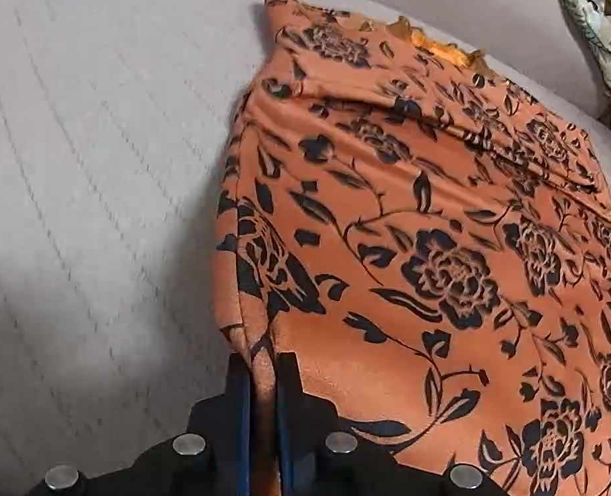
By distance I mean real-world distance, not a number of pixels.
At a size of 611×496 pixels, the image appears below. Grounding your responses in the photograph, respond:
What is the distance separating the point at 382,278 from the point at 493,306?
85 mm

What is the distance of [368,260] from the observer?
9.24 inches

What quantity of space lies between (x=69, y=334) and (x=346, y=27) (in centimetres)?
40.4

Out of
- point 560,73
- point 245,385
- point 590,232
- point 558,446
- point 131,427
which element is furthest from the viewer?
point 560,73

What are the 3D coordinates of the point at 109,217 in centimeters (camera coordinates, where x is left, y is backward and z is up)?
(10.7, -20.3, 1.7)

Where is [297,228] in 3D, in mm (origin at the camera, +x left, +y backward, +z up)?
(5, -232, 11)

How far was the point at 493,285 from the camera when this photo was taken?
25.8cm

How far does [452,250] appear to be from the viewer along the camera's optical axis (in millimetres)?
263

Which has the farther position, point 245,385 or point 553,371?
point 553,371

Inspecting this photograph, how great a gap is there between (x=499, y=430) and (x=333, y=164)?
202 millimetres

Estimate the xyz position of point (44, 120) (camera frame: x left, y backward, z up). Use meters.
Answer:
(0.176, -0.226, 0.090)

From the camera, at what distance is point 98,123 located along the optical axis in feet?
0.785

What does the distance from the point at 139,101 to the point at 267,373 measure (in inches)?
9.29

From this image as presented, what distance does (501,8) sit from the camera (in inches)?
23.70

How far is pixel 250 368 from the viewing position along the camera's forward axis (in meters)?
0.111

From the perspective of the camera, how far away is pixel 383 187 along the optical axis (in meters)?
0.278

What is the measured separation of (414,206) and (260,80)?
15.0cm

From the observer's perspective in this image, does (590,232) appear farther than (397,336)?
Yes

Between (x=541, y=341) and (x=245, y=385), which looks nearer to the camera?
(x=245, y=385)

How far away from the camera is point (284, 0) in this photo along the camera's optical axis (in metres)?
0.383

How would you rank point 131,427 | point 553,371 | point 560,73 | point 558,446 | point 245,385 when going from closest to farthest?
1. point 245,385
2. point 131,427
3. point 558,446
4. point 553,371
5. point 560,73

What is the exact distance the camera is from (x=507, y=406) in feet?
0.673

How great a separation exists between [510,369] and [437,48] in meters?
0.439
